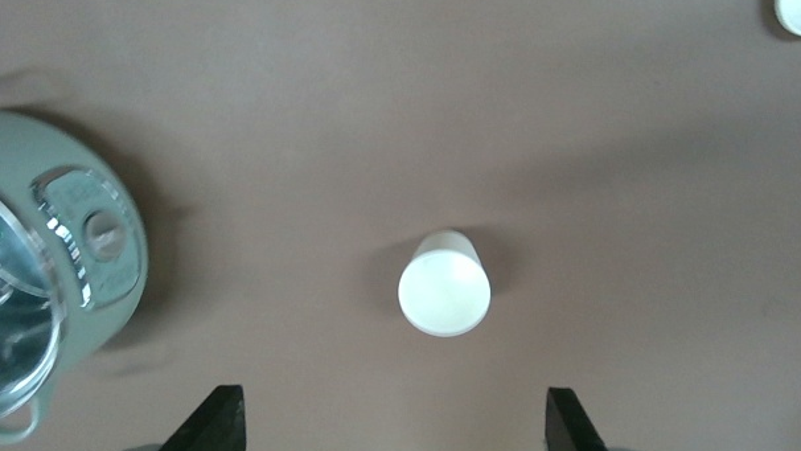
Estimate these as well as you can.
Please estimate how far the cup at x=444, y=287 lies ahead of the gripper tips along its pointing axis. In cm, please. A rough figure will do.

Close to 26 cm.

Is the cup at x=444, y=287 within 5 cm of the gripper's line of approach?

yes

